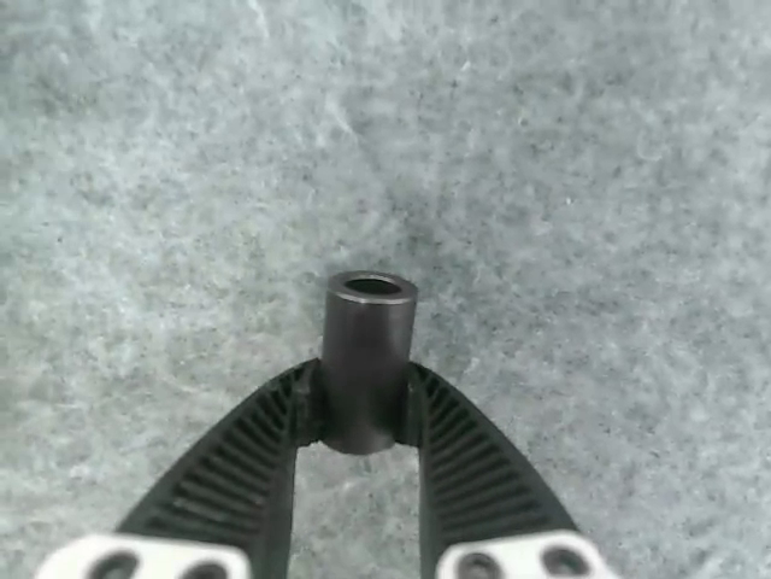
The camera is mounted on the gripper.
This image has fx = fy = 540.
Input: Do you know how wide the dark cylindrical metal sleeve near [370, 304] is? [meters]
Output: ~0.018 metres
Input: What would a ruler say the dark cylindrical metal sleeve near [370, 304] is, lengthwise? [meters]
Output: ~0.040 metres
